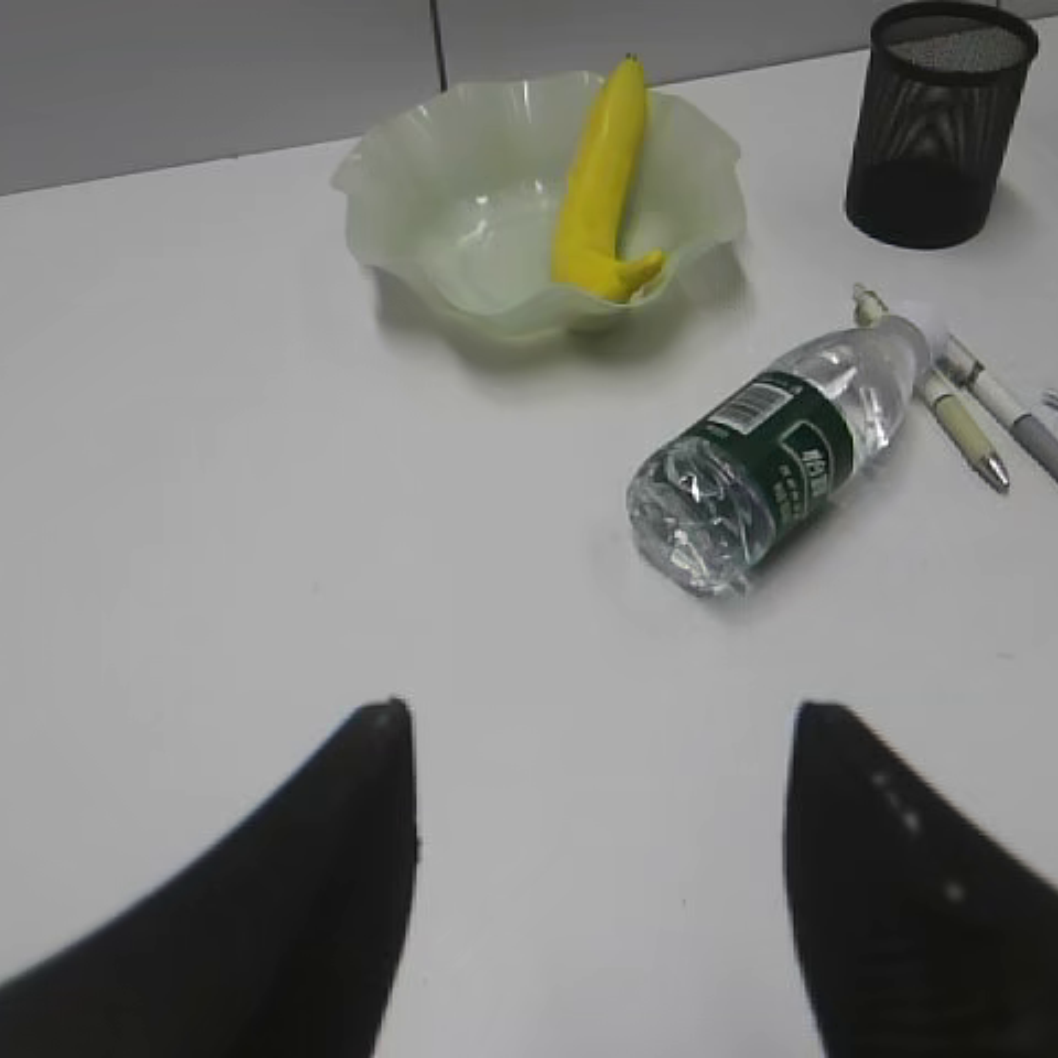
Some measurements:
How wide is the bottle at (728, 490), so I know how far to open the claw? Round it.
Around 2 inches across.
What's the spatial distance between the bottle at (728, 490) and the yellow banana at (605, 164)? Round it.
10 inches or so.
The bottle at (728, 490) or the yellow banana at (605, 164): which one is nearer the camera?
Looks like the bottle.
